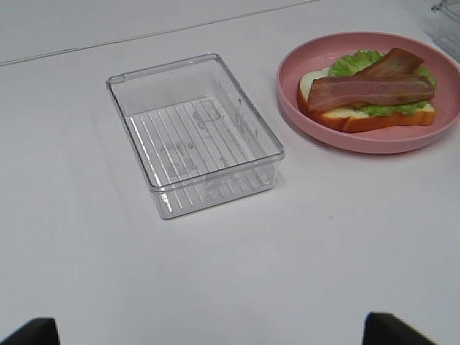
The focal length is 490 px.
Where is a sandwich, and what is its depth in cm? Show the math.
Location: (370, 91)
Endpoints: (297, 97), (435, 83)
Size in pixels = √((435 − 297)² + (97 − 83)²) = 139 px
Actual size ≈ 14.9 cm
Distance from the camera = focal length × actual size ÷ size in pixels = 490 × 14.9 ÷ 139 = 52.5 cm
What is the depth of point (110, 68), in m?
0.65
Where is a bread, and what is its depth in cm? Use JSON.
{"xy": [346, 120], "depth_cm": 53.3}
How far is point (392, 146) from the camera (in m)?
0.51
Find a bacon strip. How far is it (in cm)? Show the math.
Location: (329, 93)
Endpoints: (309, 96), (429, 83)
Size in pixels = √((429 − 309)² + (96 − 83)²) = 121 px
Actual size ≈ 13.2 cm
Distance from the camera = focal length × actual size ÷ size in pixels = 490 × 13.2 ÷ 121 = 53.5 cm
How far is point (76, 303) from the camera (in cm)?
41.8
